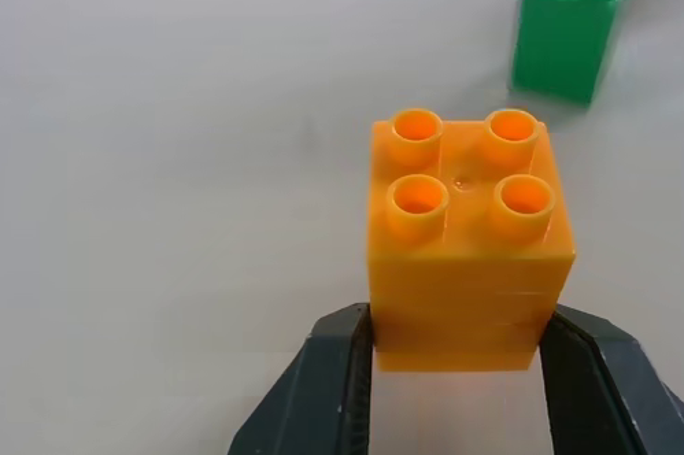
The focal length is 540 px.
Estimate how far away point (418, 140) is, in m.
0.098
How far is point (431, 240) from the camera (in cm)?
8.5
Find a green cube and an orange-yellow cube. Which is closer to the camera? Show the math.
Green cube: pixel (569, 33), depth ≈ 18.2 cm
Orange-yellow cube: pixel (470, 239), depth ≈ 8.6 cm
Depths: 8.6 < 18.2
Closer to the camera: orange-yellow cube
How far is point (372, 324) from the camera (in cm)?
9.8
